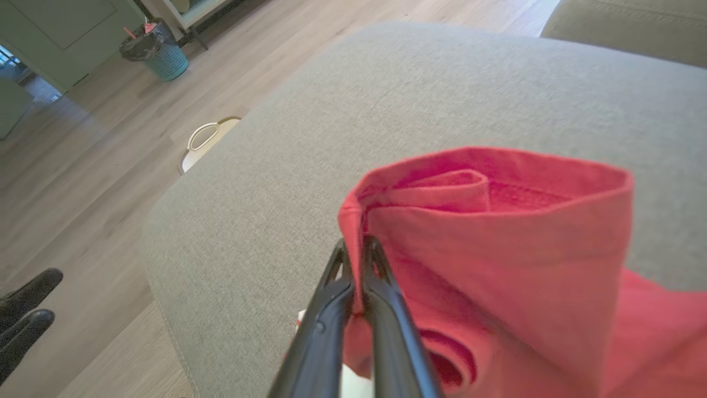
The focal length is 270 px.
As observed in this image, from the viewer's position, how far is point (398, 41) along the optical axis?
344 millimetres

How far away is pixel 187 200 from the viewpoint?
337 millimetres

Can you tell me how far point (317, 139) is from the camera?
0.291 meters

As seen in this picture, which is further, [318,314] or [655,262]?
[655,262]

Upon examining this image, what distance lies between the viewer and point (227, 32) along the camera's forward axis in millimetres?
1721

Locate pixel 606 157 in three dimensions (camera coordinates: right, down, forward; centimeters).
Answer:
(16.9, -4.3, 17.7)

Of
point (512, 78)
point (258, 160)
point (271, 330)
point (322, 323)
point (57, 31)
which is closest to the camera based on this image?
point (322, 323)

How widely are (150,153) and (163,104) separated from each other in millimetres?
425

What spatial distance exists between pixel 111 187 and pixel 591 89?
1.703 metres

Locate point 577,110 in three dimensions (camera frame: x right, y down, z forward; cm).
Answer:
(17.2, -8.5, 20.3)

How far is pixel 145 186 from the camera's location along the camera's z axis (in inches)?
46.11

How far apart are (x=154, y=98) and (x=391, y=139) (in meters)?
1.958

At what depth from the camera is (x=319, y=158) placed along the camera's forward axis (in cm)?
27.3

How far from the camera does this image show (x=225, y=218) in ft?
0.941

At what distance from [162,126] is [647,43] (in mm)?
1764

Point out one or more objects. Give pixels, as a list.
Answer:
- red cloth (491,221)

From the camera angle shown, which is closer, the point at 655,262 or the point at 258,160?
the point at 655,262

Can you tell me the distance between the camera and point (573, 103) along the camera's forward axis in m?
0.209
